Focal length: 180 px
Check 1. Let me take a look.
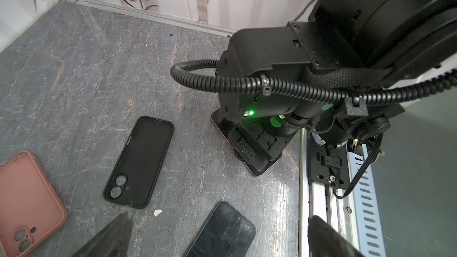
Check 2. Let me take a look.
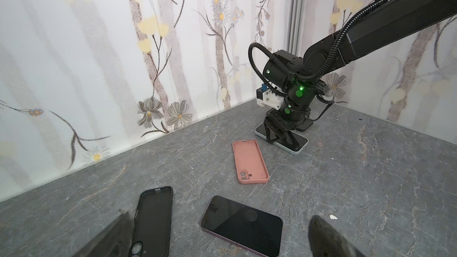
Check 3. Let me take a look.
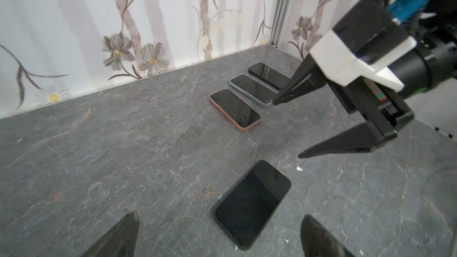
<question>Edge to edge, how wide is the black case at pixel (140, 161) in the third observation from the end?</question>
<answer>roughly 3.1 inches</answer>
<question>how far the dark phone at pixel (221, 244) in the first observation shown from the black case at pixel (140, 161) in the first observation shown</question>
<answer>It's about 7.3 inches.</answer>
